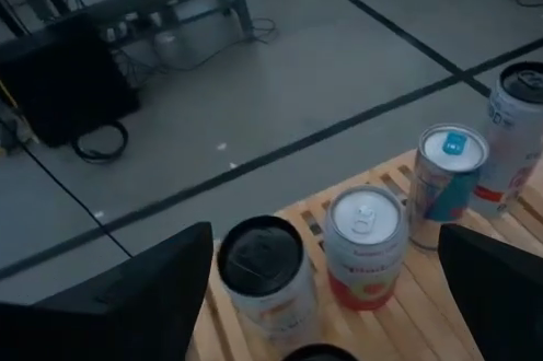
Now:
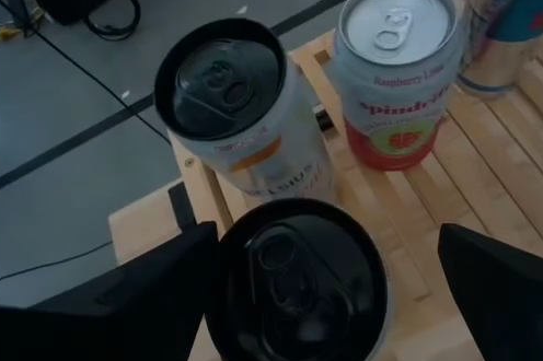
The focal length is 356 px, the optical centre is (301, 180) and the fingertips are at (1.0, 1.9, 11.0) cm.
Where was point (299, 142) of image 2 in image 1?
[306, 295]
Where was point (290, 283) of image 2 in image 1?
out of view
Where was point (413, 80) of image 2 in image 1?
[378, 253]
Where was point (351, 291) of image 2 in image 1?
out of view
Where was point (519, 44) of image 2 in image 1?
[445, 223]
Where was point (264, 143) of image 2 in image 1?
[288, 298]
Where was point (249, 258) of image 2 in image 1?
out of view
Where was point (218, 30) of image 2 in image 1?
[258, 221]
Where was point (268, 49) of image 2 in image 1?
[290, 235]
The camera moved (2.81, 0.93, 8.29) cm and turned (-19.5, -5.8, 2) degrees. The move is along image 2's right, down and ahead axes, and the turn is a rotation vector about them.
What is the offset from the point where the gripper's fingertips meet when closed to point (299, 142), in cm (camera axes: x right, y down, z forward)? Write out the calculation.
In image 1: (306, 295)
Lens distortion: small
Corrected for the turn = (306, 295) rotated by (19.5, 5.8, -2) degrees = (343, 169)
Parallax in x = 343 - 299 = 44 px
Pixels from centre = 343 - 301 = 42 px
Depth = (focal length · move right - pixels from centre · move ahead) / parallax = (356 · 2.81 - 42 · 8.29) / 44 = (1000.36 - 348.18) / 44 = 652.18 / 44 = 14.8 cm
Right of the camera = (x - centre x) · depth / focal length = (299 - 301) · 14.8 / 356 = -0.1 cm
Down from the camera = (y - centre y) · depth / focal length = (142 - 180) · 14.8 / 356 = -1.6 cm
Offset = (right, down, depth) - fingertips = (-0.1, -1.6, 14.8) - (1.0, 1.9, 11.0) = (-1.1, -3.5, 3.8) cm
Between the fingers? no
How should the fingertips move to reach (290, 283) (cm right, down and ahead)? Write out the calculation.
In image 1: out of view, so can't triangulate
Estimated depth ≈ 10.1 cm
Right of the camera = (x - centre x) · depth / focal length = (290 - 301) · 10.1 / 356 = -0.3 cm
Down from the camera = (y - centre y) · depth / focal length = (283 - 180) · 10.1 / 356 = 2.9 cm
Offset = (right, down, depth) - fingertips = (-0.3, 2.9, 10.1) - (1.0, 1.9, 11.0) = (-1.3, 1.0, -0.9) cm
Between the fingers? yes
